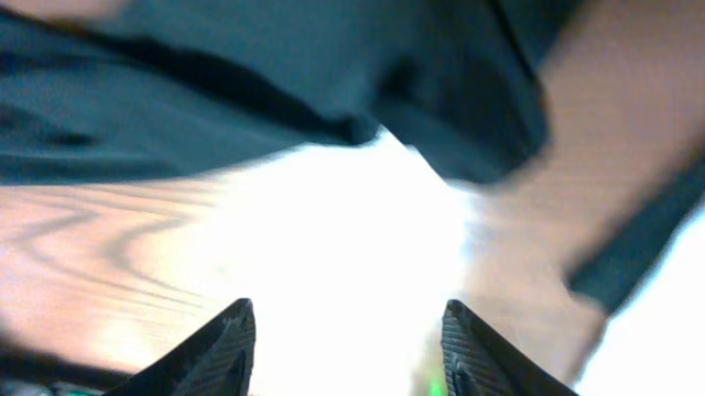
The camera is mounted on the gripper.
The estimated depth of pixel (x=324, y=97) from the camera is 18 centimeters.
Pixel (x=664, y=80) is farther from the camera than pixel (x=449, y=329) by 5 centimeters.
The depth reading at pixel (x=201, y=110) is 20 centimeters.
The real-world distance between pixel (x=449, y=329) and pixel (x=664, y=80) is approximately 14 centimeters.
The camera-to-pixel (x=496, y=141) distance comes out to 17 centimeters.
